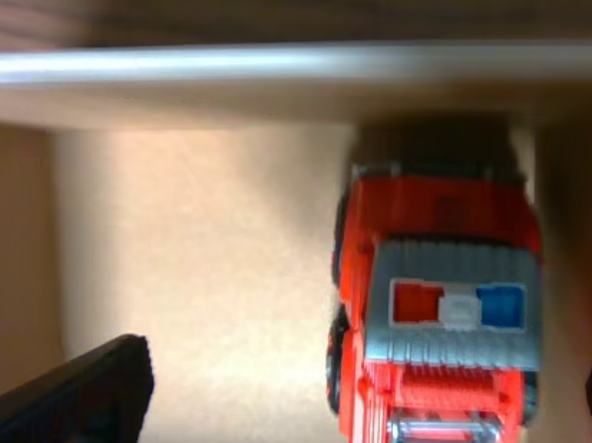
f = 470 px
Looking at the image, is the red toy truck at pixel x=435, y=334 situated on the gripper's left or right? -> The red toy truck at pixel x=435, y=334? right.
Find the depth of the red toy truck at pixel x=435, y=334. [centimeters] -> Approximately 10 cm.
